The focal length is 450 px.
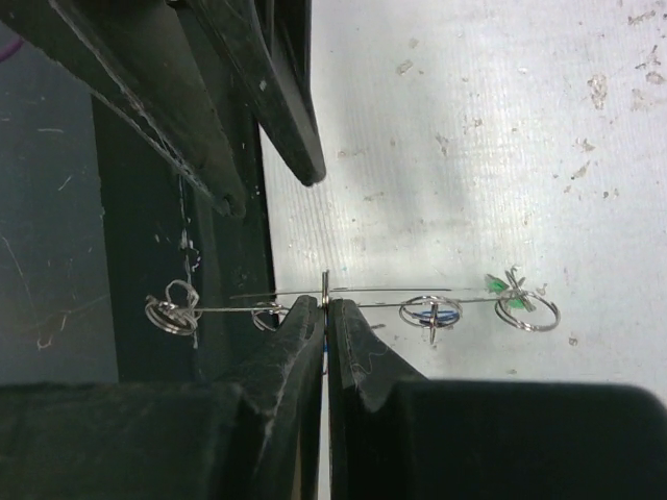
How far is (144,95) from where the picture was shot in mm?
108

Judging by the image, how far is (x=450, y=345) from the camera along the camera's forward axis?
0.987ft

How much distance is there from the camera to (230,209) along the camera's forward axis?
132 millimetres

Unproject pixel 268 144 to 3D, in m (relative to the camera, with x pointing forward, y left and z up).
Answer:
(0.329, 0.047, 0.077)

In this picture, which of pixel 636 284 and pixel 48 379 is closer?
pixel 636 284

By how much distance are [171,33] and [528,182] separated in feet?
0.81

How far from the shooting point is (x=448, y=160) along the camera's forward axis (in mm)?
301

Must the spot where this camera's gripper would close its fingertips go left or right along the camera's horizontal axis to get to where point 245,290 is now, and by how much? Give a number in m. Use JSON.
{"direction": "left", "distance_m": 0.062}

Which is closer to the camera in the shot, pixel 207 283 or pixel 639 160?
pixel 639 160

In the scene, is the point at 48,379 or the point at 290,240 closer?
the point at 290,240

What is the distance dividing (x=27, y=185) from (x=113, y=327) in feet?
0.46

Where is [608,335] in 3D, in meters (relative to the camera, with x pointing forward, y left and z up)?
(0.280, -0.172, -0.054)

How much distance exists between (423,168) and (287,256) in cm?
11.3

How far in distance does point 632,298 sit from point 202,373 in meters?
0.30

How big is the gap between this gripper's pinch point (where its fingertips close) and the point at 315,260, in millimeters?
173

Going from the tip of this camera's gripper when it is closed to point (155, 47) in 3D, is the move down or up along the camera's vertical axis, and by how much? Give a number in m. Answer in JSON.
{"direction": "up", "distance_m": 0.067}

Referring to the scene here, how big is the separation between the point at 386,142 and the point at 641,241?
172mm

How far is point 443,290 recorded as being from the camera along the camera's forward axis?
0.30 meters

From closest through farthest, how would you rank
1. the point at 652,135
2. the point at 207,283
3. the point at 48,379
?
the point at 652,135 → the point at 207,283 → the point at 48,379

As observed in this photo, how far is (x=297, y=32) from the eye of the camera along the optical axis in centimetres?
13.3

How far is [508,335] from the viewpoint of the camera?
29.3 centimetres

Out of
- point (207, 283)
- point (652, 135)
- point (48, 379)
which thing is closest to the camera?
point (652, 135)

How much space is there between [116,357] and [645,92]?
1.359 feet

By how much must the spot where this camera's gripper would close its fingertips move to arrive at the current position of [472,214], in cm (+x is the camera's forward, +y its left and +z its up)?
(14.9, -9.4, 4.2)

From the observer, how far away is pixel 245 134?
1.094ft

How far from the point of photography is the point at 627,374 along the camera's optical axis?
0.28 m

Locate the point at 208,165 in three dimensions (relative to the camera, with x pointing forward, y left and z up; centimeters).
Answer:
(12.2, 3.4, 2.3)
